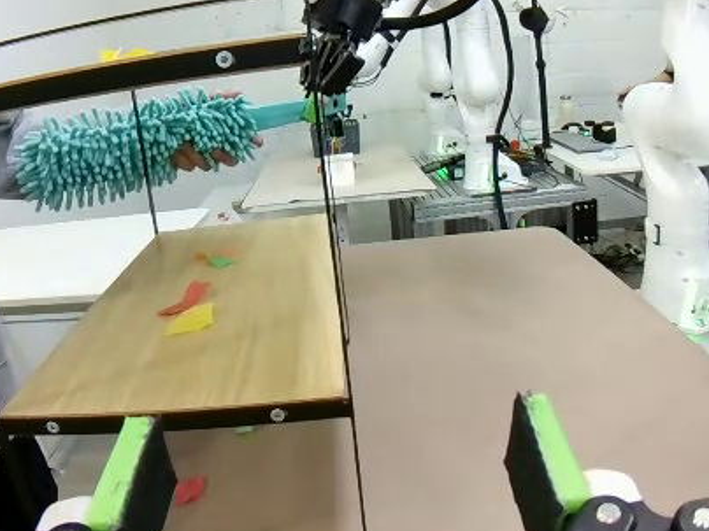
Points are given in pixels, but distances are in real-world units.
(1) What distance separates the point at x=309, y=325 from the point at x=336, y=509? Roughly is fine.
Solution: 16 cm.
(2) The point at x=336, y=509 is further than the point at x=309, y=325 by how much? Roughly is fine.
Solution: 6 cm.
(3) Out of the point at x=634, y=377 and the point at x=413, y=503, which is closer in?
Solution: The point at x=413, y=503.
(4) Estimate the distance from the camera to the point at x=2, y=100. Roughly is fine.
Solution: 26 cm.
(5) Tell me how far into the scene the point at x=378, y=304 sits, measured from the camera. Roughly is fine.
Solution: 86 cm.
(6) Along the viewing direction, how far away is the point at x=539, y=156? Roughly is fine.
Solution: 235 cm.
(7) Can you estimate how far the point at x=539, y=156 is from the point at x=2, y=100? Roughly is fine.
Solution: 229 cm.
